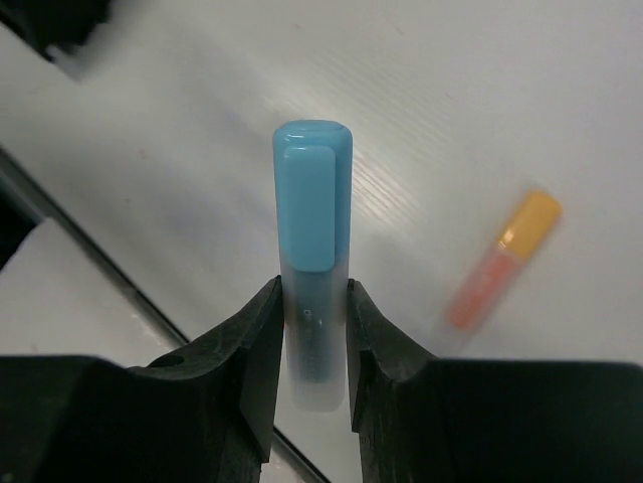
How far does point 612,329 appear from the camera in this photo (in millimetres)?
245

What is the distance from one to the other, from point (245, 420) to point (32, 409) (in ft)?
0.169

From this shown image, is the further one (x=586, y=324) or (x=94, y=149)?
(x=94, y=149)

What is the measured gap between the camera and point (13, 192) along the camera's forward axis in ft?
1.126

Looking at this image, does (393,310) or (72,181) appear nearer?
(393,310)

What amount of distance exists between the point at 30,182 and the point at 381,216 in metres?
0.313

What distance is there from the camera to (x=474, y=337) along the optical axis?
0.859 feet

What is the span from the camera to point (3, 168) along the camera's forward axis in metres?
0.352

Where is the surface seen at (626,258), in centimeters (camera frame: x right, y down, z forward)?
(18.6, 1.2, 24.5)

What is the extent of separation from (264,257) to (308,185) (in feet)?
0.622

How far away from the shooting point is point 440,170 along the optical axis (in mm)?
272

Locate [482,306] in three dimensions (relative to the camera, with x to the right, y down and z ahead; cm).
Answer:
(9.7, 4.3, 25.1)

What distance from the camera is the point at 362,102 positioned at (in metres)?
0.286

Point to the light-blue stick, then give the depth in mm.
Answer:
[312,231], 119 mm

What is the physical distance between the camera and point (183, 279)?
30.9 centimetres

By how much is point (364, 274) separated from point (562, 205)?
0.137 metres

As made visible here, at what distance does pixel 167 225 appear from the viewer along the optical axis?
0.315 meters

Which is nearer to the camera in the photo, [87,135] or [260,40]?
[260,40]
